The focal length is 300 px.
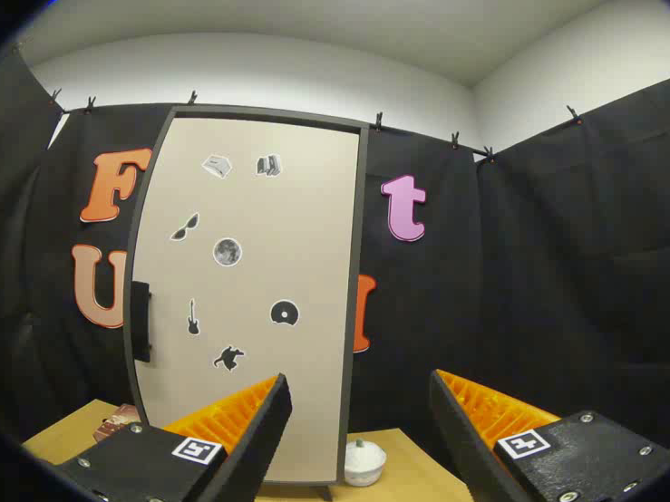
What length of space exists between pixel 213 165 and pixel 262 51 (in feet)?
5.733

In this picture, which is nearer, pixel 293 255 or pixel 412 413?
pixel 293 255

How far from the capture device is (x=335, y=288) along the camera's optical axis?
45.2 cm

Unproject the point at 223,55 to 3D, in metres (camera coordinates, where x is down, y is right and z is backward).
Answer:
(-1.463, -0.777, -1.409)

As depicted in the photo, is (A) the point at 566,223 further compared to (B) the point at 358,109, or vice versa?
(B) the point at 358,109

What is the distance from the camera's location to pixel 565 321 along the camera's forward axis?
66.3 cm

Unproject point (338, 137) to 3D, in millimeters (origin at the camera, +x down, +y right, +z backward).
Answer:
(-236, 4, -494)

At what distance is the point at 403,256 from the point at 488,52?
1.917m

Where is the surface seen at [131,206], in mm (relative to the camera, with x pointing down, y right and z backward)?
(-167, -702, -802)

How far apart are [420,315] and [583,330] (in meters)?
0.570

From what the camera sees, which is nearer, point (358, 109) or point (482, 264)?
point (482, 264)

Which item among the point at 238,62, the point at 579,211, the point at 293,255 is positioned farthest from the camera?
the point at 238,62

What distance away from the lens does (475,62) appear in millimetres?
1563

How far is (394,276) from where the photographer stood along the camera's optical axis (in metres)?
0.974

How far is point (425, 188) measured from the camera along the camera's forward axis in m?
1.062

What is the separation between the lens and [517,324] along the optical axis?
0.840 meters

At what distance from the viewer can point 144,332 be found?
35.5 centimetres

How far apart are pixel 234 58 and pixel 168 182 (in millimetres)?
1694

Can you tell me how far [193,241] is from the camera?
418 millimetres

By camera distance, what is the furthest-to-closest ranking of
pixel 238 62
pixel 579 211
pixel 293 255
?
1. pixel 238 62
2. pixel 579 211
3. pixel 293 255

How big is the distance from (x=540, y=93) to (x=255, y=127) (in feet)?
5.713

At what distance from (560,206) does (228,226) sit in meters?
0.981

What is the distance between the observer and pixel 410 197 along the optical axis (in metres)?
1.031
